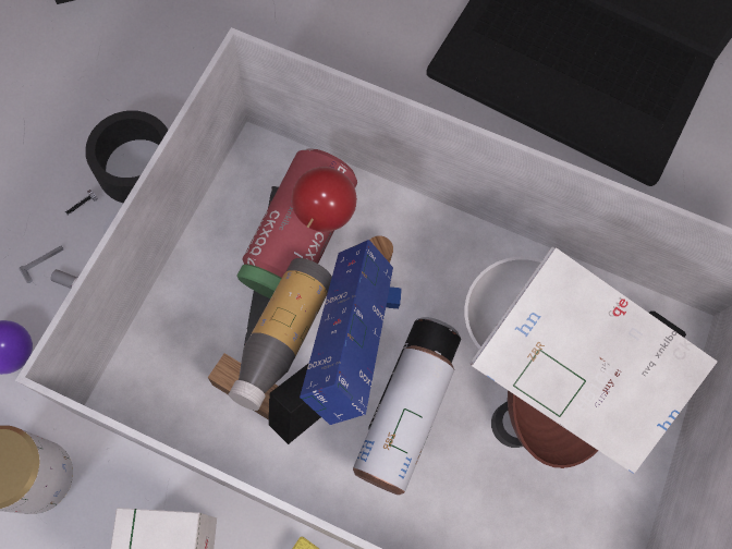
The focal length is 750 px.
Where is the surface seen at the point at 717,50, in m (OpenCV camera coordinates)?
(0.444, -0.283, 0.972)

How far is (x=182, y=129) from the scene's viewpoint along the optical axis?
73.2 cm

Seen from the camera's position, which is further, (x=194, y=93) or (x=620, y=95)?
(x=620, y=95)

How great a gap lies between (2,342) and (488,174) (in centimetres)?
52.9

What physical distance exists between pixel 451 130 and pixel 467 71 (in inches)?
9.04

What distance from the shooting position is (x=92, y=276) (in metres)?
0.671

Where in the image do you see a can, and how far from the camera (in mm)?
(404,419), 697 mm

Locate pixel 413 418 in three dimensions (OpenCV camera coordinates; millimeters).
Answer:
(44, 133, 699)

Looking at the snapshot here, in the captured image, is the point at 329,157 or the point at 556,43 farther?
the point at 556,43

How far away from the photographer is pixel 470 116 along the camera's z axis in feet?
3.085

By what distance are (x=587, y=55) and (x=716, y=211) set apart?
0.250 metres

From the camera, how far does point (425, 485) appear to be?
782 millimetres

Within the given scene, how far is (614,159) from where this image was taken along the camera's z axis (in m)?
0.919

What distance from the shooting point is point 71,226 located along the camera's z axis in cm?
85.6

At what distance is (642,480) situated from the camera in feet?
2.623

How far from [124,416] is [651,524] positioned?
55.8cm

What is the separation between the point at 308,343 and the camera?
2.706 feet

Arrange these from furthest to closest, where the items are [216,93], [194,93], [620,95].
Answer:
[620,95], [216,93], [194,93]
